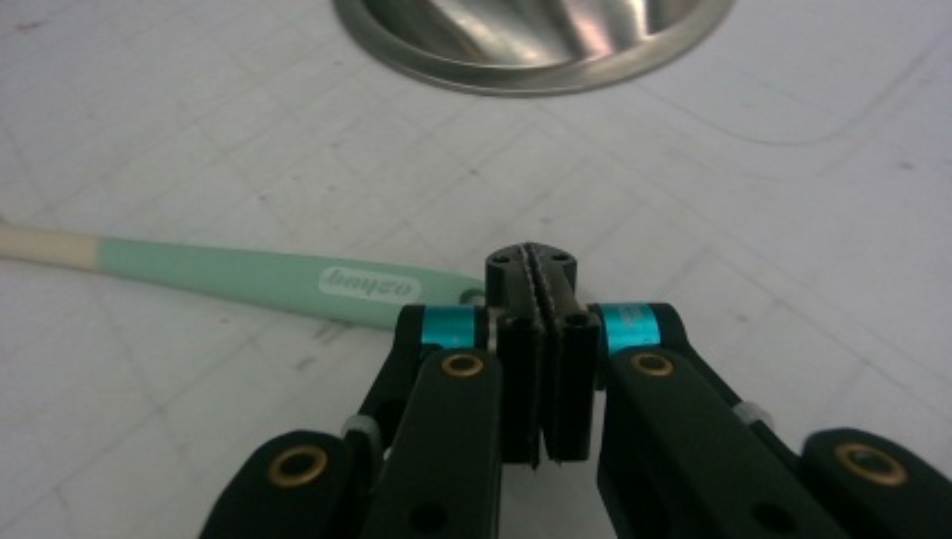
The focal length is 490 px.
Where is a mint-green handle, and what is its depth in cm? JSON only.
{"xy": [351, 290], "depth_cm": 11.4}
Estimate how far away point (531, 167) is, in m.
0.134
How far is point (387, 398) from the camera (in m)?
0.064
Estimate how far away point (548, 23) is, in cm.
15.2
